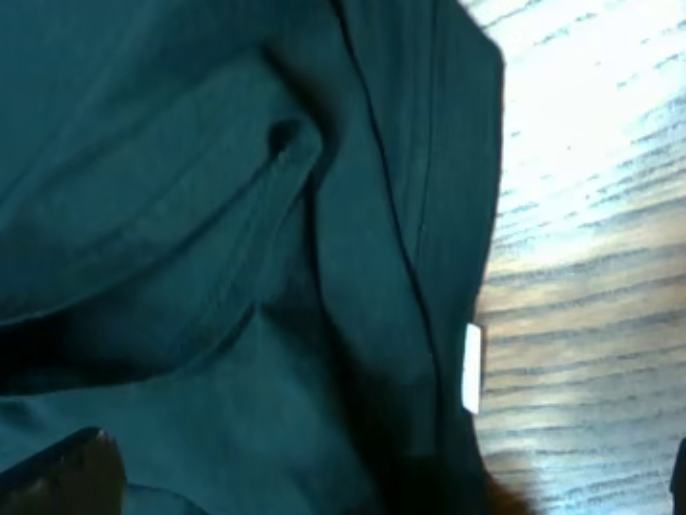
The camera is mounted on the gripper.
[request] What's the left-right and up-down distance between where the gripper is pointing and the black fabric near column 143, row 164, in inches? No need to be exact. Reply in plain English.
[reply] Translate 3 inches left and 0 inches up.
[request] Is the black fabric beyond where the jaws end up after a 3 inches advance along their pointing direction?
[reply] yes
